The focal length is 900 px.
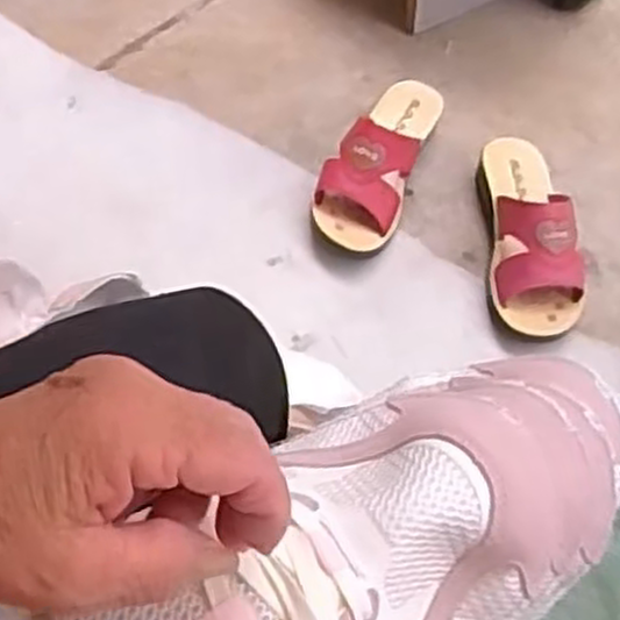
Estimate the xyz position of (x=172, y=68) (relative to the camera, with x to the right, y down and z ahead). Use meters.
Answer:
(-0.160, -0.273, 1.040)

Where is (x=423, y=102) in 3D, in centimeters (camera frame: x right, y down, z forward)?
(11.2, -21.1, 98.1)

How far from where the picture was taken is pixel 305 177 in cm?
96.4

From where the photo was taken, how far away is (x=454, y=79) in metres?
1.052

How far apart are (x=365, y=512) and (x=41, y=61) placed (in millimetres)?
839

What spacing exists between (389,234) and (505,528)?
0.602 meters

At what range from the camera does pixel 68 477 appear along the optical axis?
224mm

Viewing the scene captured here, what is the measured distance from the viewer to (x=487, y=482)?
1.083 feet

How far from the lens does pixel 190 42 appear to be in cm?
105.9

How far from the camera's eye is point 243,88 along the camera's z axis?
3.372 feet

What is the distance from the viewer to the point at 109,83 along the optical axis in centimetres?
102.1

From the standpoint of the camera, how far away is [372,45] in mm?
1072

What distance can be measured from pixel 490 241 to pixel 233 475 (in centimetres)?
73.5

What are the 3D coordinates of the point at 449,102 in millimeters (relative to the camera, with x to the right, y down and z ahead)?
(143, -220, 1026)

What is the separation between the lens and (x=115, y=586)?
233 millimetres
